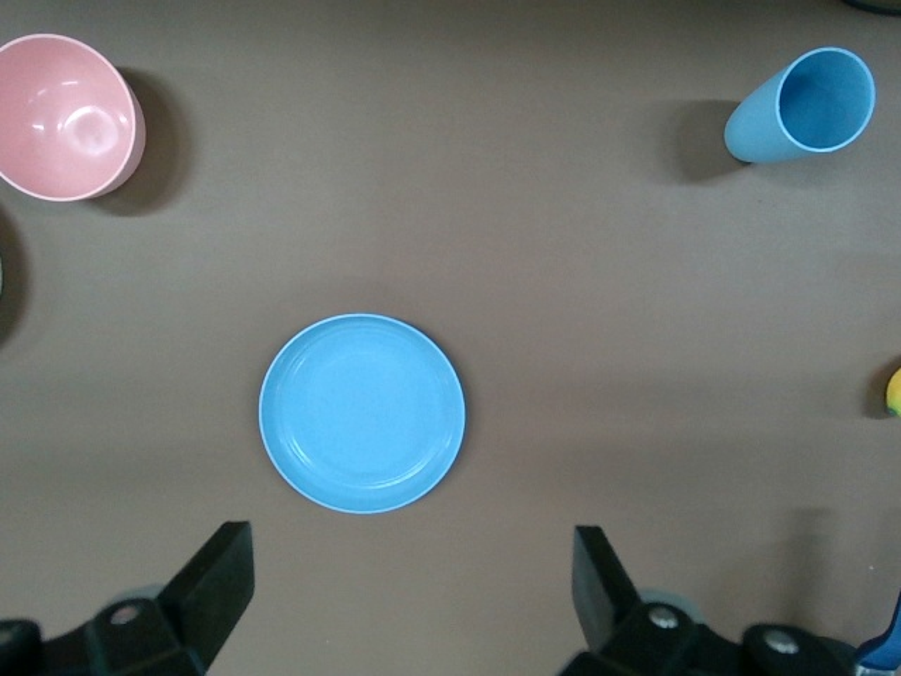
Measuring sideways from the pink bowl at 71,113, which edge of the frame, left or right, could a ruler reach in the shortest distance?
left

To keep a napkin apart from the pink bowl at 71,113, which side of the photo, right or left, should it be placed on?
right

